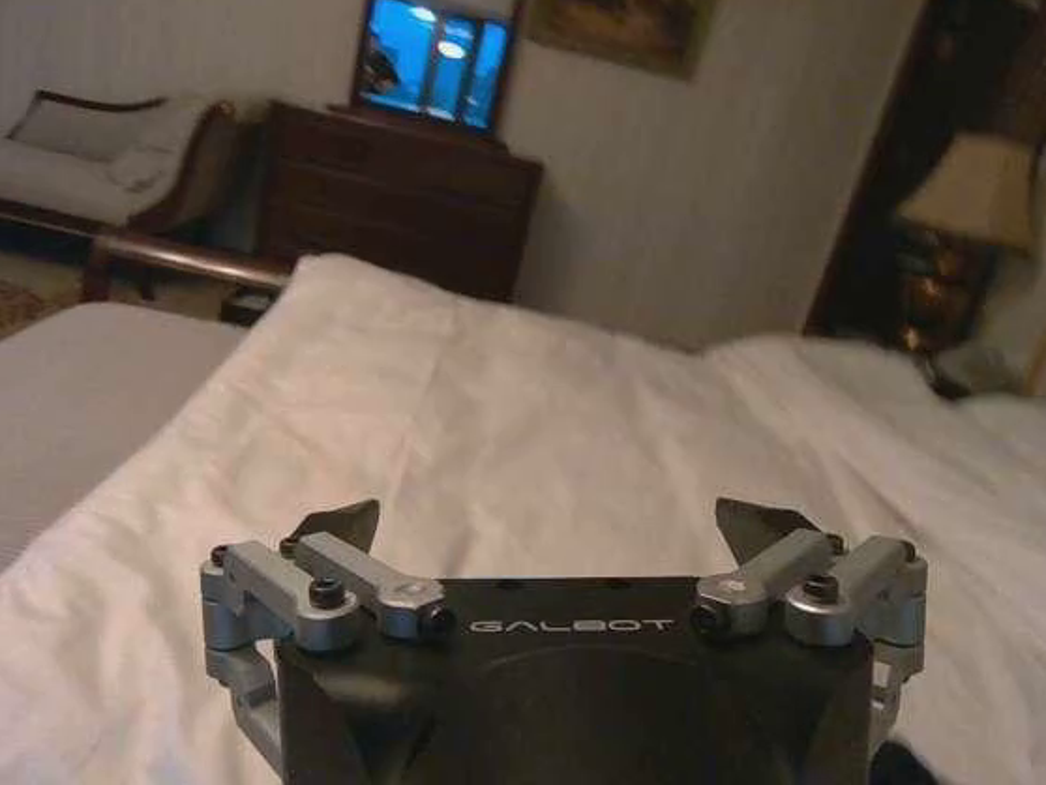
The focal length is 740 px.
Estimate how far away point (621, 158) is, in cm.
359.8
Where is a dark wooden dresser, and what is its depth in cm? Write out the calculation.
Location: (424, 205)
Endpoints: (265, 178), (525, 228)
Apparent size = sqrt((525 - 265)^2 + (228 - 178)^2) = 265 px
Real size ≈ 110.9 cm
Depth = focal length * real size / apparent size = 740 * 110.9 / 265 = 309.7 cm
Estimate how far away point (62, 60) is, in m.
3.370
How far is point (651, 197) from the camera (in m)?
3.658
